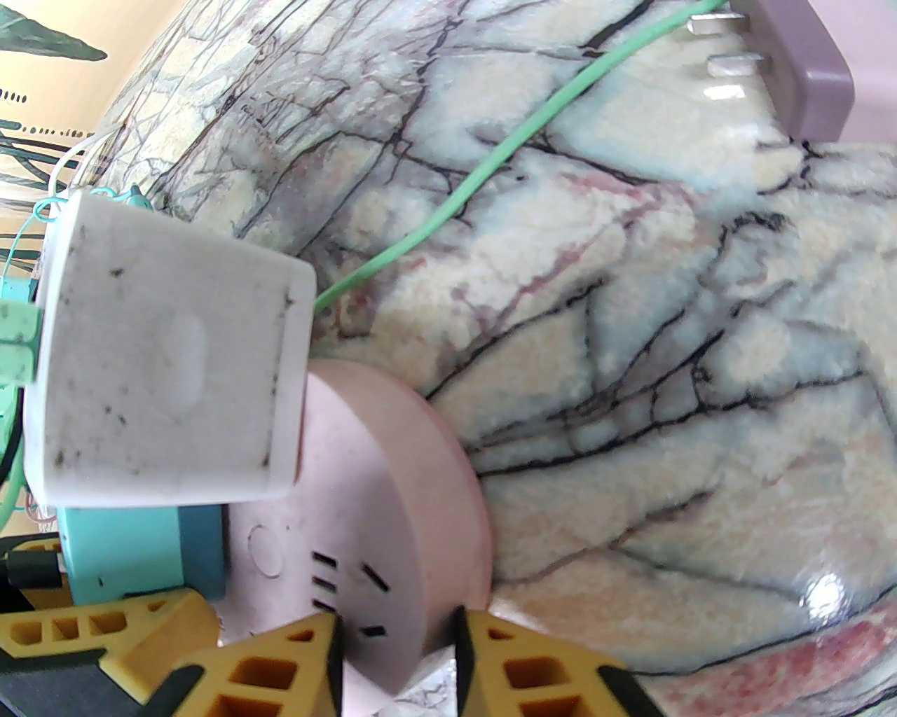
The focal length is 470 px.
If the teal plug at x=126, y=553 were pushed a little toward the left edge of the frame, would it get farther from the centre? Yes
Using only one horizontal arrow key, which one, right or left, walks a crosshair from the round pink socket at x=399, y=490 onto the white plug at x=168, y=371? Left
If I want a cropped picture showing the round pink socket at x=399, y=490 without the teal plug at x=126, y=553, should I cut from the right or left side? Left
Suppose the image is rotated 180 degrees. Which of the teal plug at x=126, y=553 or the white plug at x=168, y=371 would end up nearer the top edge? The teal plug
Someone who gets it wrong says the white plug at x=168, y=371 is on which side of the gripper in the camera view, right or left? Right
